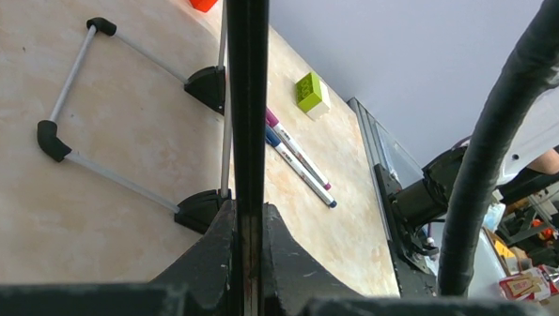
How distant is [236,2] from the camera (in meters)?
0.06

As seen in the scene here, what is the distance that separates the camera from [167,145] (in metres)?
0.31

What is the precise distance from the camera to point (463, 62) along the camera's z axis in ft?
2.77

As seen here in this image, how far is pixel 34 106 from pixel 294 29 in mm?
619

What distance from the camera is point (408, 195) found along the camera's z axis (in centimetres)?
62.8

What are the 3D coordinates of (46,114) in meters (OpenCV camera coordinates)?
(-0.143, -0.027, 0.239)

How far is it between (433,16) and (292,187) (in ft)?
1.74

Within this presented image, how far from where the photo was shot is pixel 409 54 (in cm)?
83.0

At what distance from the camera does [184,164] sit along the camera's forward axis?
0.32 meters

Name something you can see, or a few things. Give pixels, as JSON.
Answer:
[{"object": "thin wire feet", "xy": [70, 77]}]

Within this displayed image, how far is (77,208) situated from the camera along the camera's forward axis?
0.22 meters

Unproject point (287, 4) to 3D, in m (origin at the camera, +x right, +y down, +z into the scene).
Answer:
(0.013, -0.287, 0.759)

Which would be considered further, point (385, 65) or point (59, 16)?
point (385, 65)

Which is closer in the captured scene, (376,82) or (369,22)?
(369,22)

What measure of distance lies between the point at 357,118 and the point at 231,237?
75.0 cm

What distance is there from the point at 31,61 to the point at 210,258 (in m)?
0.24

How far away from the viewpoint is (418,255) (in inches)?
23.51

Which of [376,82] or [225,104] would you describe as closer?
[225,104]
